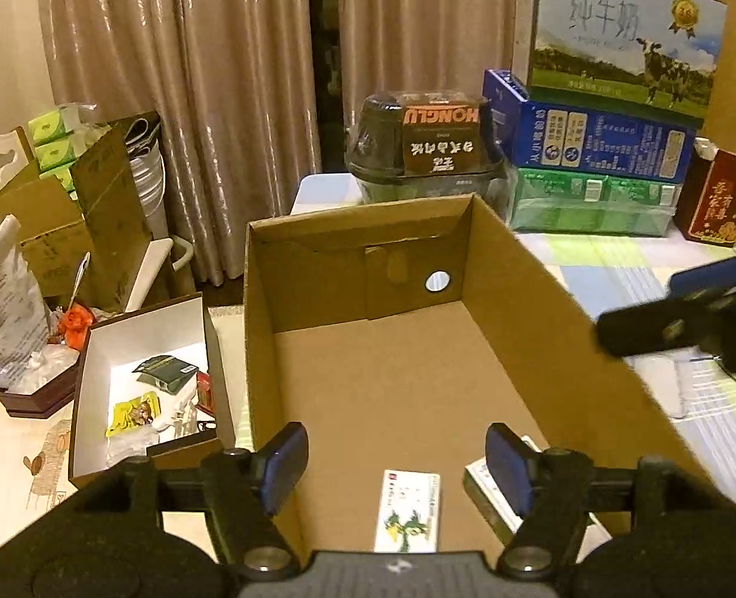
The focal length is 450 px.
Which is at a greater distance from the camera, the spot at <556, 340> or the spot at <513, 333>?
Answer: That would be the spot at <513, 333>.
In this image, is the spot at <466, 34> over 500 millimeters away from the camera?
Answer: Yes
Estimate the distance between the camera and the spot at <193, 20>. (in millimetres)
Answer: That's 1156 millimeters.
